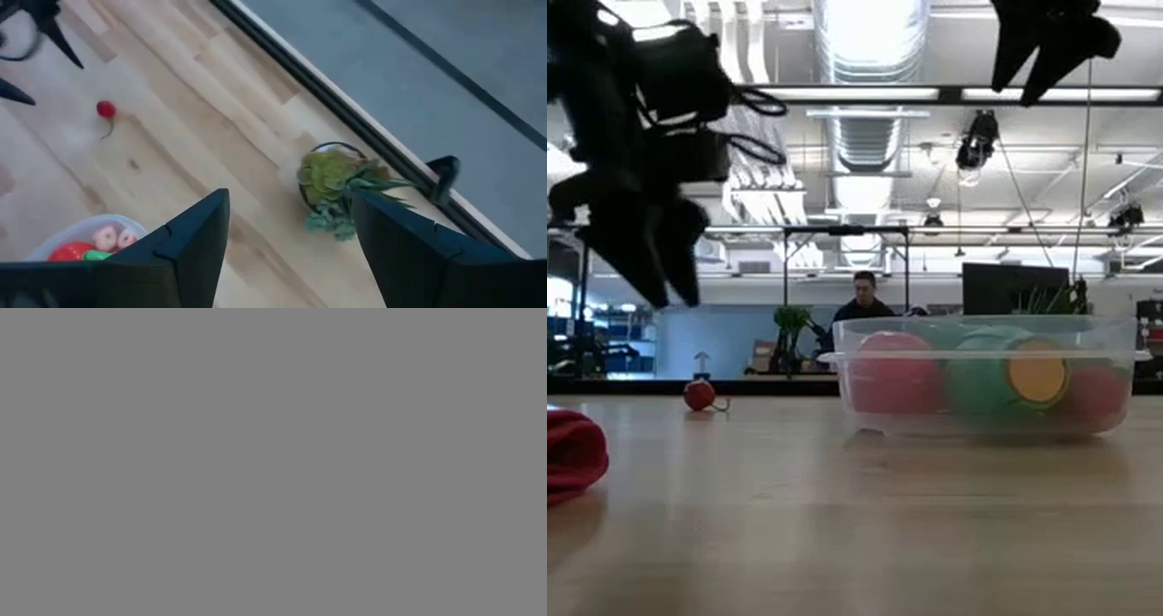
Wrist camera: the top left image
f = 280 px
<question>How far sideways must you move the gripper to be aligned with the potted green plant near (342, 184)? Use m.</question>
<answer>Right by 0.074 meters</answer>
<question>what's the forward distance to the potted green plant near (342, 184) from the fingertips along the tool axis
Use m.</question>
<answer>0.208 meters</answer>
